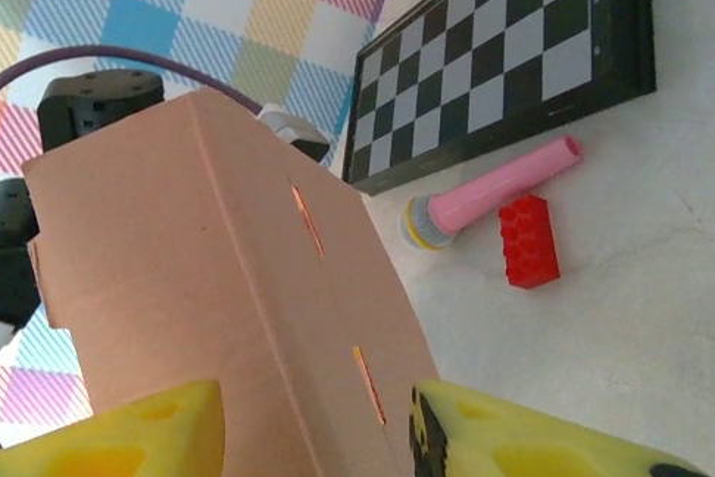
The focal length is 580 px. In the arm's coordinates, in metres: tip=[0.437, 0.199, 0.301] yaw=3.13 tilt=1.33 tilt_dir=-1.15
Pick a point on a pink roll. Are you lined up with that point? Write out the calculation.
Pink roll: pixel (455, 208)
Going straight down, the gripper lands at: (315, 410)
Gap right in the image ≈ -0.207 m, after correcting for the viewing angle (in raw pixels, the point is right of the landing spot)
Gap up in the image ≈ 0.247 m
Image right, in the arm's axes = (cos(yaw), sin(yaw)) = (cos(3.13), sin(3.13)) = (-1.000, 0.012)
Image up, in the arm's axes = (-sin(yaw), cos(yaw)) = (-0.012, -1.000)
Move = gap right · image right + gap up · image up = -0.207 · (-1.000, 0.012) + 0.247 · (-0.012, -1.000) = (0.204, -0.249) m
Target = tip + move = (0.437, 0.199) + (0.204, -0.249) = (0.641, -0.050) m
Length of the move = √(0.204² + (-0.249)²) = 0.322 m
Lined up (within 0.02 m)? 0.322 ≥ 0.02, so no
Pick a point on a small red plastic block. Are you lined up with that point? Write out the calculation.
Small red plastic block: pixel (527, 240)
Going straight down, the gripper lands at: (315, 410)
Gap right in the image ≈ -0.154 m, after correcting for the viewing angle (in raw pixels, the point is right of the landing spot)
Gap up in the image ≈ 0.190 m
Image right, in the arm's axes = (cos(yaw), sin(yaw)) = (cos(3.13), sin(3.13)) = (-1.000, 0.012)
Image up, in the arm's axes = (-sin(yaw), cos(yaw)) = (-0.012, -1.000)
Move = gap right · image right + gap up · image up = -0.154 · (-1.000, 0.012) + 0.190 · (-0.012, -1.000) = (0.152, -0.192) m
Target = tip + move = (0.437, 0.199) + (0.152, -0.192) = (0.589, 0.007) m
Length of the move = √(0.152² + (-0.192)²) = 0.245 m
Lined up (within 0.02 m)? 0.245 ≥ 0.02, so no
